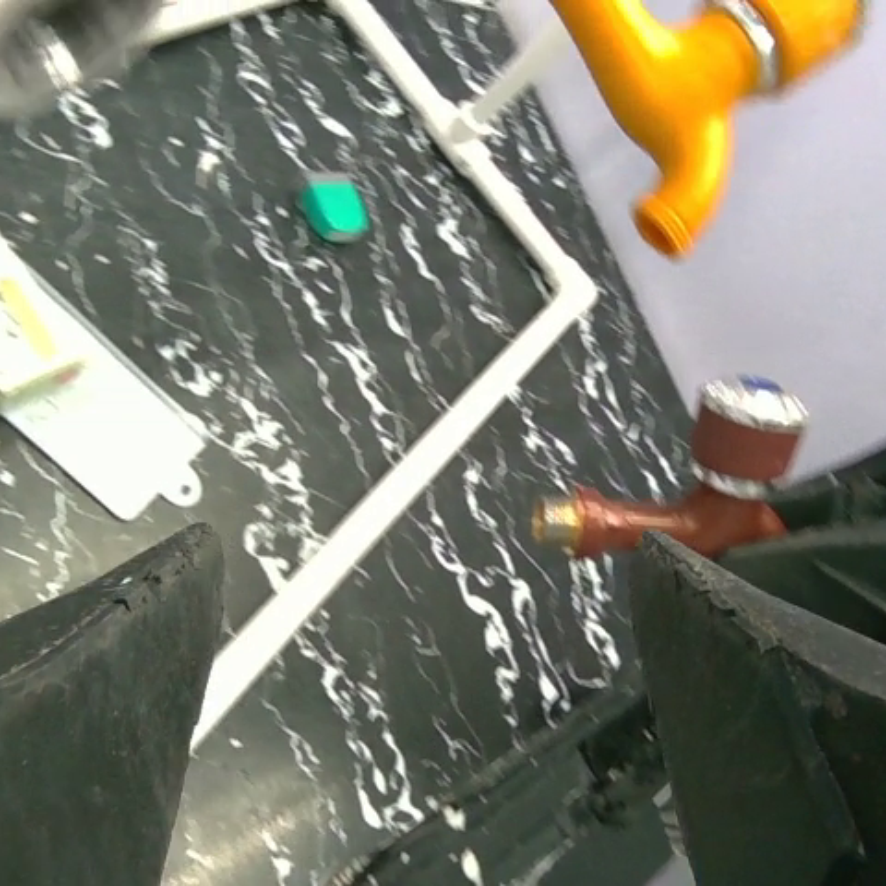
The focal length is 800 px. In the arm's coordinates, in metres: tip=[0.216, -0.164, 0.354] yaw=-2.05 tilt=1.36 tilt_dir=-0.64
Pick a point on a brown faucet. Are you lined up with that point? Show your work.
Brown faucet: pixel (752, 416)
Spot straight below the gripper: (30, 712)
Gap right in the image ≈ 0.148 m
Gap up in the image ≈ 0.078 m
Image right, in the arm's axes = (cos(yaw), sin(yaw)) = (cos(-2.05), sin(-2.05)) = (-0.461, -0.887)
Image up, in the arm's axes = (-sin(yaw), cos(yaw)) = (0.887, -0.461)
Move = gap right × image right + gap up × image up = 0.148 × (-0.461, -0.887) + 0.078 × (0.887, -0.461) = (0.001, -0.167) m
Goal = tip + move = (0.216, -0.164) + (0.001, -0.167) = (0.217, -0.331) m
Length of the move = √(0.001² + (-0.167)²) = 0.167 m
Lined up (within 0.02 m)? 0.167 ≥ 0.02, so no
